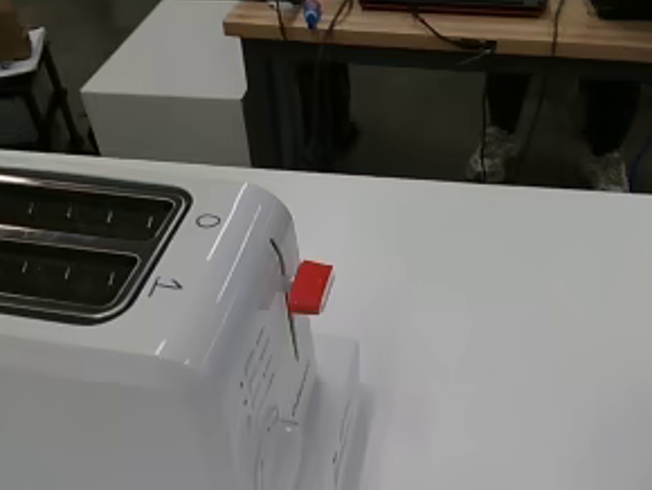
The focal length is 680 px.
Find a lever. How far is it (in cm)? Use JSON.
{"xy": [311, 286], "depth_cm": 39.3}
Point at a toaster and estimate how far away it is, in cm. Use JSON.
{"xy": [122, 322], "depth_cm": 31.7}
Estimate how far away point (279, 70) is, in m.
1.510
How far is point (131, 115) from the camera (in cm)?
161.5
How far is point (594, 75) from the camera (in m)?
1.278
